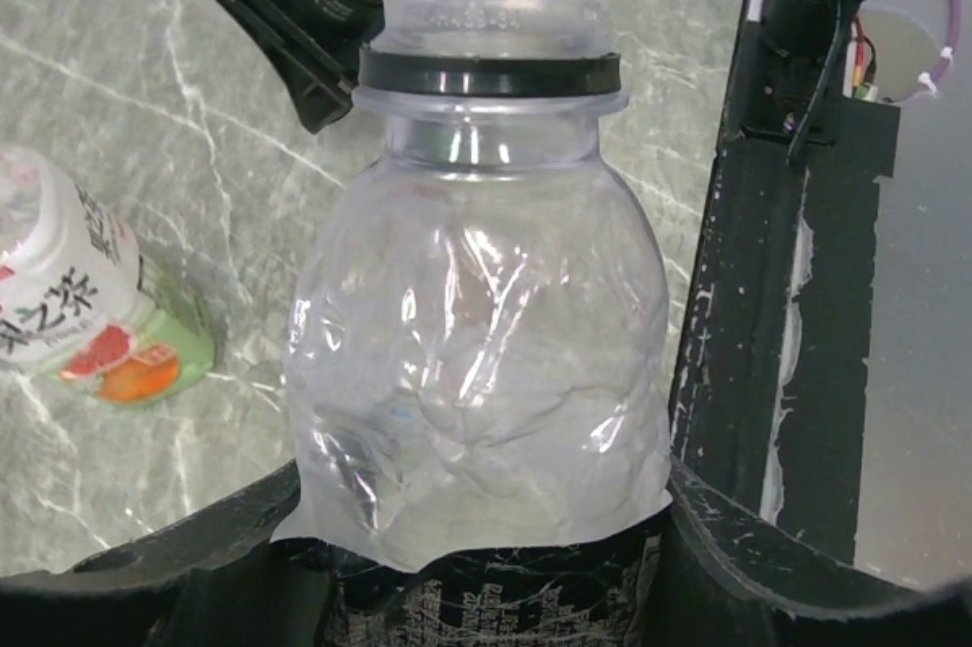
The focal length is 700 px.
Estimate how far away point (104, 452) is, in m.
0.464
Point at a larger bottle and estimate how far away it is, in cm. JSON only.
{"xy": [478, 329], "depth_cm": 7.9}
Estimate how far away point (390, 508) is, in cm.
8.5
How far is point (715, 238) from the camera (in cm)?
49.4
